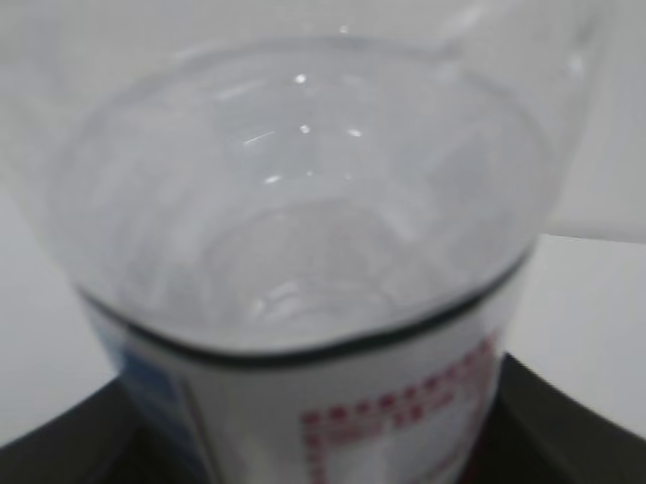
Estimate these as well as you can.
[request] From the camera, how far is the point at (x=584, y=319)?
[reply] 307 mm
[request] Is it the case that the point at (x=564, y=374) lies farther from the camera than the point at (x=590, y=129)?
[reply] no
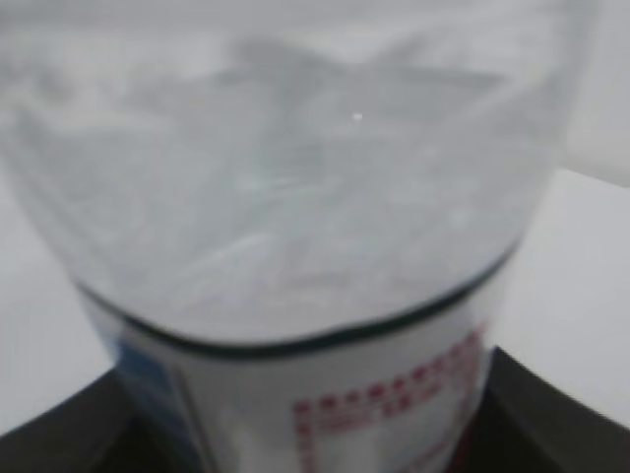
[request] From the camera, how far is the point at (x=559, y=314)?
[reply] 255 mm
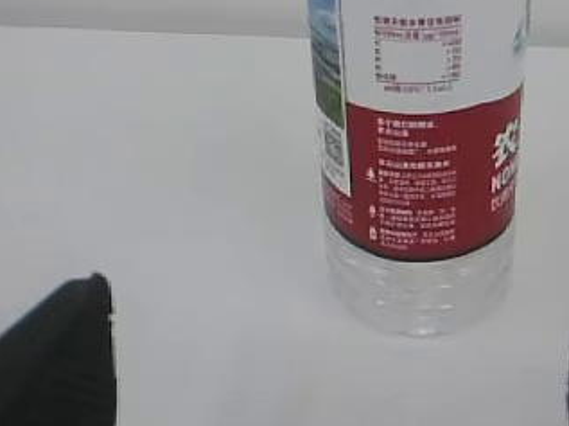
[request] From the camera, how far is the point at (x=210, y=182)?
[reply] 357 mm
